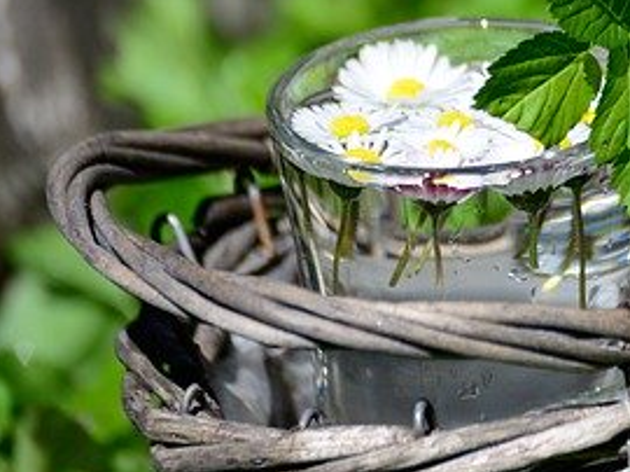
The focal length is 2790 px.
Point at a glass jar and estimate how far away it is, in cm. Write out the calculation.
Pixel: (439, 211)
Edge pixels: (355, 38), (528, 407)
Apparent size = sqrt((528 - 355)^2 + (407 - 38)^2) = 408 px
Real size: about 8.9 cm
Distance from the camera = focal length * real size / apparent size = 2790 * 8.9 / 408 = 60.9 cm
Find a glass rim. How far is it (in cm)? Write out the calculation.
Pixel: (404, 171)
Edge pixels: (267, 103), (586, 143)
Apparent size = sqrt((586 - 267)^2 + (143 - 103)^2) = 321 px
Real size: about 6.9 cm
Distance from the camera = focal length * real size / apparent size = 2790 * 6.9 / 321 = 60.0 cm
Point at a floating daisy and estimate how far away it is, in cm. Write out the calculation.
Pixel: (460, 139)
Edge pixels: (395, 136), (540, 143)
Apparent size = sqrt((540 - 395)^2 + (143 - 136)^2) = 145 px
Real size: about 3.2 cm
Distance from the camera = focal length * real size / apparent size = 2790 * 3.2 / 145 = 61.6 cm
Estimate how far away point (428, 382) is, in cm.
60.8
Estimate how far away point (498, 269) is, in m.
0.612
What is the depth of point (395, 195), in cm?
59.8
